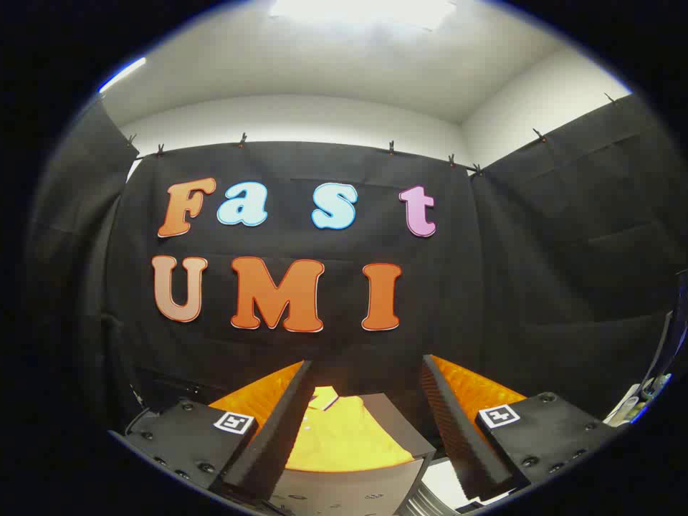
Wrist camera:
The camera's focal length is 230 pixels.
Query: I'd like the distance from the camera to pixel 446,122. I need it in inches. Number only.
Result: 72.3
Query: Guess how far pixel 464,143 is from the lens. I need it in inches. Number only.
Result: 70.2
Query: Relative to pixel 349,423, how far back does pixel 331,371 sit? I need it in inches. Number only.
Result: 19.6
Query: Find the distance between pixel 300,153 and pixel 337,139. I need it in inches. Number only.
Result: 19.9
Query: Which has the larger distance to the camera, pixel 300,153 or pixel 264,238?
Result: pixel 300,153
